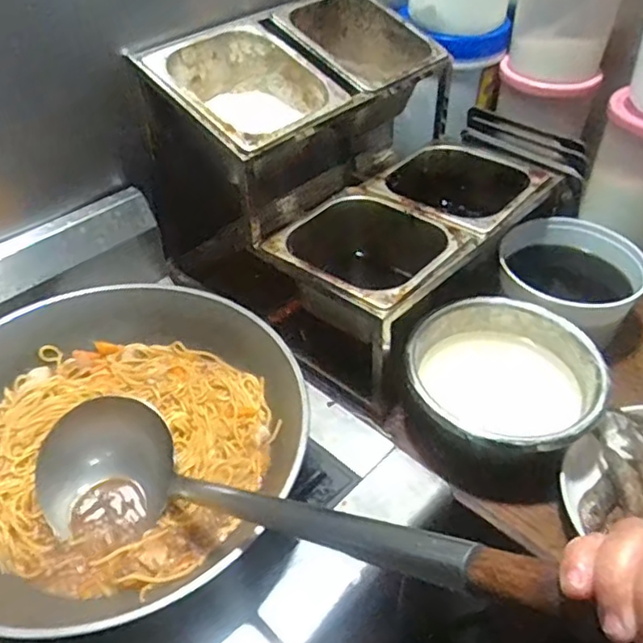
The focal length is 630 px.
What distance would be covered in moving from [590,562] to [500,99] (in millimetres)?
873

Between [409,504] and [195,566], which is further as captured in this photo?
[409,504]

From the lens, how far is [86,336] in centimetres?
65.4

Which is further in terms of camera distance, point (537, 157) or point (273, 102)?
point (537, 157)

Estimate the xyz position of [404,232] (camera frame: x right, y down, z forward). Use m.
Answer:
(0.097, -0.104, 0.735)

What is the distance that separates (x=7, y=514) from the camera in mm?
522

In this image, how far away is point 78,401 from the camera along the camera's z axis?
59.5 cm

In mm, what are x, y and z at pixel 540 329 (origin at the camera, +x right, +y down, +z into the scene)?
(239, 8, 685)

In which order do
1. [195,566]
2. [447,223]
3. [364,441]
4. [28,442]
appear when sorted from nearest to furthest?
1. [195,566]
2. [28,442]
3. [364,441]
4. [447,223]

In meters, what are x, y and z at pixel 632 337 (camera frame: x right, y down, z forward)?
(0.366, 0.019, 0.740)

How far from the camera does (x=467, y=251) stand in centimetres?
67.8

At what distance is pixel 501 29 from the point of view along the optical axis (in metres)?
0.952

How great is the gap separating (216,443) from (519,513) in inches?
11.64

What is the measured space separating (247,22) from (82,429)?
515 millimetres

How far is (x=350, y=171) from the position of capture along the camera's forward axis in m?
1.077

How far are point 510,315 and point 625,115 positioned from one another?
0.354m

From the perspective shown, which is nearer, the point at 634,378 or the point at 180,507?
the point at 180,507

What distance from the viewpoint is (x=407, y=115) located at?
982 millimetres

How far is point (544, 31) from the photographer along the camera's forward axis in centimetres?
107.3

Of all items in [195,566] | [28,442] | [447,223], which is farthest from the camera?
[447,223]

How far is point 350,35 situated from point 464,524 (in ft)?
2.232

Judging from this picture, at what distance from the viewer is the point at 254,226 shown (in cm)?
67.2
